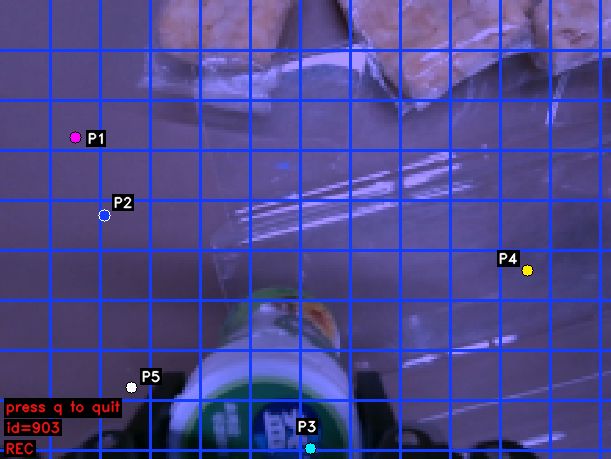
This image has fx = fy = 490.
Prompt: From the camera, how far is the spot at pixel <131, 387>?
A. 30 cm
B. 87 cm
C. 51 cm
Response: A

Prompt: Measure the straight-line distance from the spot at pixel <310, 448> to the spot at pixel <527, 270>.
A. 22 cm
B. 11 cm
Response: A

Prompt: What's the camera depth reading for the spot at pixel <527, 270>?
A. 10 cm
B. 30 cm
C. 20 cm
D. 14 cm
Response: B

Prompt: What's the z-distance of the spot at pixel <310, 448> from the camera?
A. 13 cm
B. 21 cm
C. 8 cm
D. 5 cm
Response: A

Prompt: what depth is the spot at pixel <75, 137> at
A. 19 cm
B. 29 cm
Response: B

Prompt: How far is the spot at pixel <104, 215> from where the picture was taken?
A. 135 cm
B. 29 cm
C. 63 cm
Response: B

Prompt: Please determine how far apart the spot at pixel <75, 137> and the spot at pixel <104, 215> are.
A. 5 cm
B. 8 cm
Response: A

